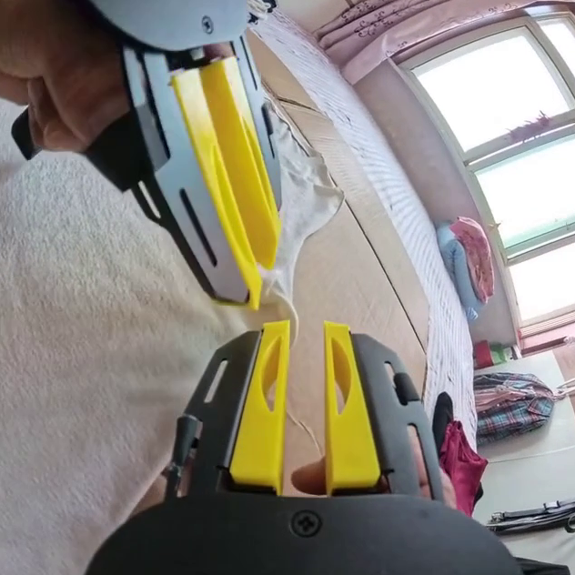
Estimate the distance that separates the surface at (496,334) and the surface at (229,469). (Unit: centimeters)
That's roughly 316.9 cm.
Let me know the depth of the surface at (415,167). (Unit: centimeters)
About 202.8 cm from the camera.
the depth at the surface at (229,469)? (Unit: centimeters)
5.6 cm.
